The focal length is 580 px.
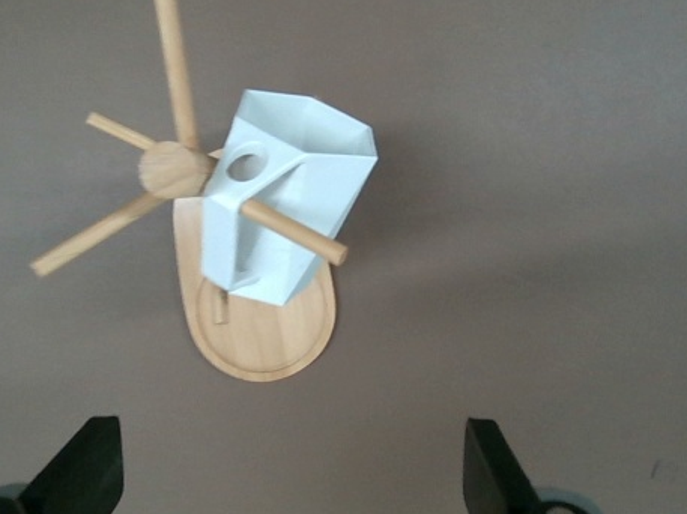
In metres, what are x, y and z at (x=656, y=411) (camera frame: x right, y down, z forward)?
(0.309, 0.152, 0.586)

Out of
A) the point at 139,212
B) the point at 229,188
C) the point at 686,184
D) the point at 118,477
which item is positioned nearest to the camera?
the point at 118,477

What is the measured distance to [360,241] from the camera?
546mm

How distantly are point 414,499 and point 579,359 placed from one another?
0.211m

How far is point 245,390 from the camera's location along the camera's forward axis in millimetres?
556

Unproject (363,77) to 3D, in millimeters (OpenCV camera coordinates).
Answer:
(18, -165, 529)

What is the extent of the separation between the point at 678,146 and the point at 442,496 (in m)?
0.408

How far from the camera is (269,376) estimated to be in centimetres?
54.6

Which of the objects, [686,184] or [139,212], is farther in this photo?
[686,184]

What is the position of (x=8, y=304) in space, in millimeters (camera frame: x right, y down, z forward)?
(-311, 44, 531)

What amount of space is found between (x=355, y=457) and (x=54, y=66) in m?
0.459

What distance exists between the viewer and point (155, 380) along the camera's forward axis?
54.9cm

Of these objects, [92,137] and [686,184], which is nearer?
[92,137]

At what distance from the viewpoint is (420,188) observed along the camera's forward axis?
0.545 meters

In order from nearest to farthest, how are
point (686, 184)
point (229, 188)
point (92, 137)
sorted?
point (229, 188), point (92, 137), point (686, 184)

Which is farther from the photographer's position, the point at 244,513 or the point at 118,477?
the point at 244,513

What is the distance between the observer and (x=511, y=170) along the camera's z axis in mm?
548

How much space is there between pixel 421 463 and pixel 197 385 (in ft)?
0.753

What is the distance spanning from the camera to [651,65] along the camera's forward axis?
54.6 cm

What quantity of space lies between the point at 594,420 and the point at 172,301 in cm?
42.6

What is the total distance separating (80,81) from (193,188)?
1.077ft

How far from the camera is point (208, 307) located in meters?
0.536

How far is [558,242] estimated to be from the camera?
560mm
